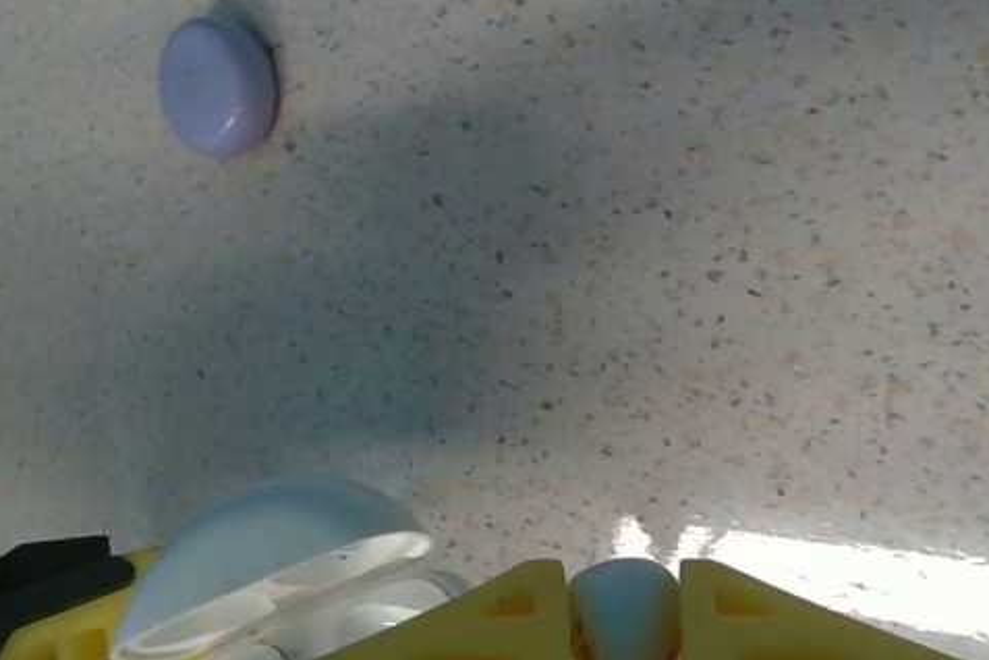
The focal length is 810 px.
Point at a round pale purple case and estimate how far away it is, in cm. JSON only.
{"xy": [218, 73], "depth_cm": 27.7}
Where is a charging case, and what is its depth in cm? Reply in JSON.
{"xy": [295, 567], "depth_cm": 11.3}
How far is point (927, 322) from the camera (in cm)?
19.4
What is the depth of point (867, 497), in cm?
20.8
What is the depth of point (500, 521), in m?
0.271
